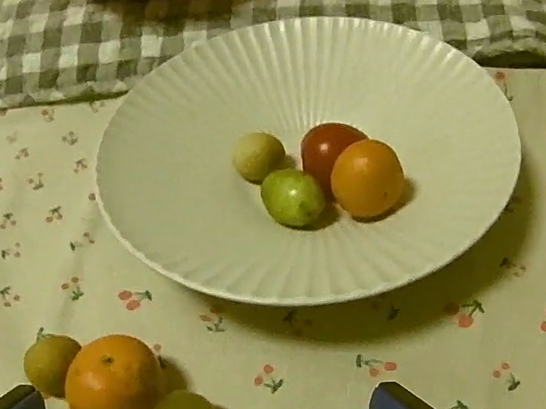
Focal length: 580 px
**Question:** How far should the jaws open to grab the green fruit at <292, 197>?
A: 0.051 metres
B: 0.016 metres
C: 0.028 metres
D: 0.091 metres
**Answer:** C

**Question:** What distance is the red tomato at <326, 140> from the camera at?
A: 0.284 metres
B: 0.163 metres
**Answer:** A

